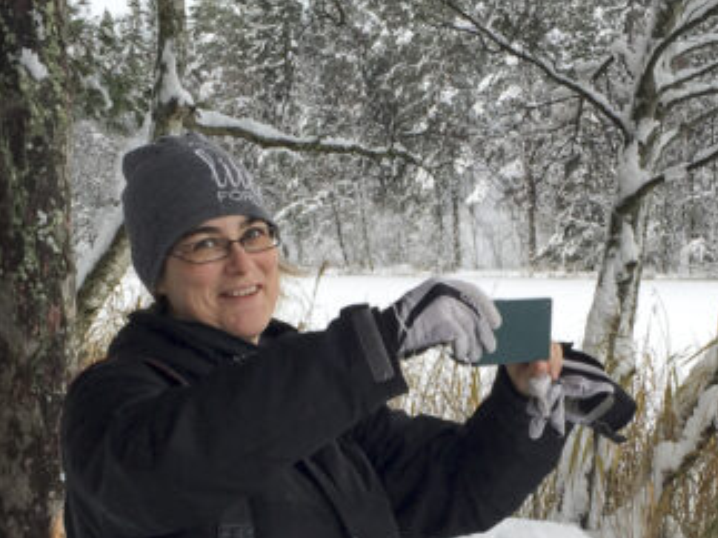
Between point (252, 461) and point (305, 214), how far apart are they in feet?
102

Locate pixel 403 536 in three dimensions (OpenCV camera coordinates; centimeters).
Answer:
(8, 47, 159)

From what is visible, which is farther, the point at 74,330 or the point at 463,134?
the point at 463,134

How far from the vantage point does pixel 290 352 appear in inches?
43.9

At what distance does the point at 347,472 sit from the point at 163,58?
9.16 ft

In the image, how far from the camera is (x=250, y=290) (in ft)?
4.72

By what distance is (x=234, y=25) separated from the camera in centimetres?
2841

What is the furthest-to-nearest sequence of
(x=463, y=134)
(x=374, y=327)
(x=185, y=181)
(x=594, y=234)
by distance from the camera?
(x=594, y=234)
(x=463, y=134)
(x=185, y=181)
(x=374, y=327)

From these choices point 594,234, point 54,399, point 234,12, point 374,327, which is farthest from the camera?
point 234,12

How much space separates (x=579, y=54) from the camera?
504 centimetres

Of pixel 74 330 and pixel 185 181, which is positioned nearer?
pixel 185 181

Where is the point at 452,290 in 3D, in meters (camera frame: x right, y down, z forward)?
(0.13, 0.03, 1.23)

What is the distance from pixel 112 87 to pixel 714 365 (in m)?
3.27

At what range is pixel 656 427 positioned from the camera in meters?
3.77

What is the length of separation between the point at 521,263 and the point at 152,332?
34289 mm

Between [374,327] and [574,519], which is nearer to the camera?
[374,327]

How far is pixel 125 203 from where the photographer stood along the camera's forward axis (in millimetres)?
1529

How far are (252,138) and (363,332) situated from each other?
2866mm

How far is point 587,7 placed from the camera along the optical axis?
470 centimetres

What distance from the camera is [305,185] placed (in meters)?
30.7

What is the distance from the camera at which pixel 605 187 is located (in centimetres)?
544

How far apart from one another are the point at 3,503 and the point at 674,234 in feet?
86.8

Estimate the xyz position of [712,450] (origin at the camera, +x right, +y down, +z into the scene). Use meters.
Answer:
(1.46, 0.75, 3.69)
